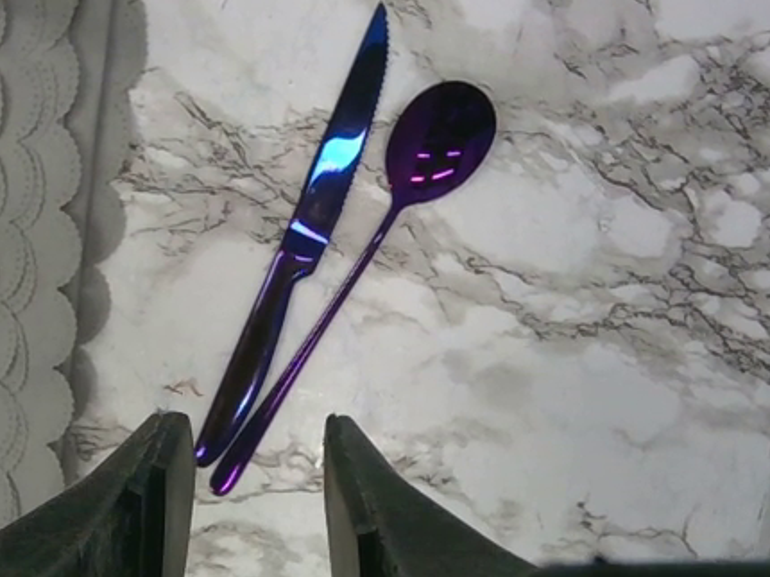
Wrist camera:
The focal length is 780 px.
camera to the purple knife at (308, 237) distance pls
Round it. 34cm
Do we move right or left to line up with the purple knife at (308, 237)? Right
